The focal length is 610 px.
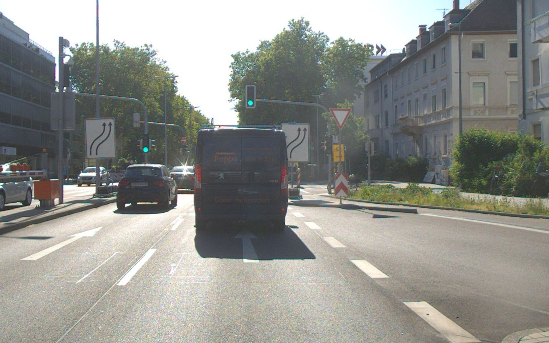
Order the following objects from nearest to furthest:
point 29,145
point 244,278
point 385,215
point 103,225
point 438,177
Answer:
point 244,278 → point 103,225 → point 385,215 → point 438,177 → point 29,145

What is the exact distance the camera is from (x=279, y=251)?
10.5 meters

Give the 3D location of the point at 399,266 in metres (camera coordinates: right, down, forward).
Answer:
(1.84, 1.33, 9.09)

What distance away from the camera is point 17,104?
72216 millimetres

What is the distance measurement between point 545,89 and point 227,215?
24992mm

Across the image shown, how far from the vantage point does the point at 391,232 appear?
13252 mm

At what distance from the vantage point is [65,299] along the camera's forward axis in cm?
659

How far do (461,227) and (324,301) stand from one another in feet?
25.8

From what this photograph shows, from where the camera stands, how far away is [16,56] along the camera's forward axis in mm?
71498

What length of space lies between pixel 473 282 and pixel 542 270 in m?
1.43

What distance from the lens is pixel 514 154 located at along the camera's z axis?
30.3 meters

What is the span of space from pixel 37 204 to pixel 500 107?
3914 cm

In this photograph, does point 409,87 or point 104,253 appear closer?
point 104,253

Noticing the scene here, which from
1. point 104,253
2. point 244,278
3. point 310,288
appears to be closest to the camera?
point 310,288

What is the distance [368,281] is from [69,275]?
13.1 feet

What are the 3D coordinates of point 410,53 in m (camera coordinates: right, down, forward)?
(14.40, -11.93, 64.78)

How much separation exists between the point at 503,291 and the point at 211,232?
7.07 m

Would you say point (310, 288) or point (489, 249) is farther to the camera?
point (489, 249)

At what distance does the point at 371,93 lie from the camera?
7849cm

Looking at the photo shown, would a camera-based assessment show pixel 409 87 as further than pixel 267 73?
No

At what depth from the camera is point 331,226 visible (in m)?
14.4

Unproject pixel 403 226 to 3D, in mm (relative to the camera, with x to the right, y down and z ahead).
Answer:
(2974, 1210, 14215)

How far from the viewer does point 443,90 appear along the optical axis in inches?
2027
